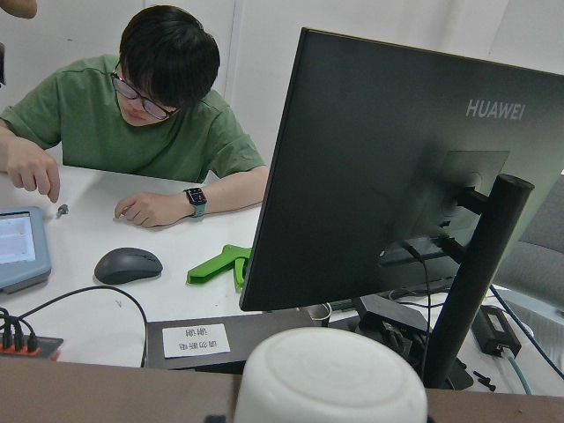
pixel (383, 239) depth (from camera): 50.4 cm.
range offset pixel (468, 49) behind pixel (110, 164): 58.6 cm.
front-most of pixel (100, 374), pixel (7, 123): Pixel (100, 374).
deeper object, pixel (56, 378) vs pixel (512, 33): Pixel (512, 33).
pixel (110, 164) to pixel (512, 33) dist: 143.8 cm.
